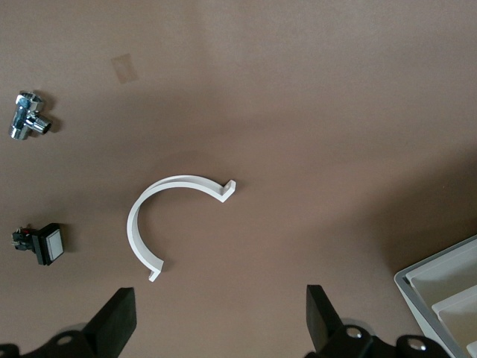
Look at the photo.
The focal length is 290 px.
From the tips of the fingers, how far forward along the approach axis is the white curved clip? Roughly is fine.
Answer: 22 centimetres
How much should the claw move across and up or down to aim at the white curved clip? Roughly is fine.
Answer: Left by 5 centimetres, up by 4 centimetres
